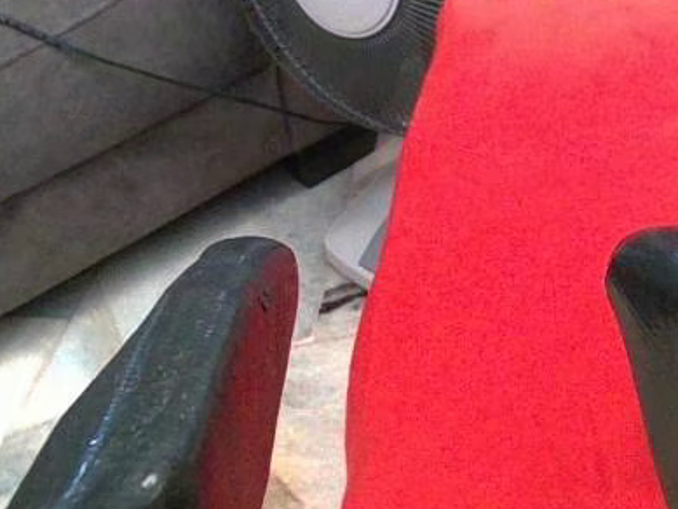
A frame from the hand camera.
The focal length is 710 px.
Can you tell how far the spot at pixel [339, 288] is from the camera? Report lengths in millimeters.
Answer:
About 839 millimetres.
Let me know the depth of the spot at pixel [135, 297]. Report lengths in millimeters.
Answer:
About 872 millimetres.
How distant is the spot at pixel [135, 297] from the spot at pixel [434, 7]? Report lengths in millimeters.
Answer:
About 542 millimetres.
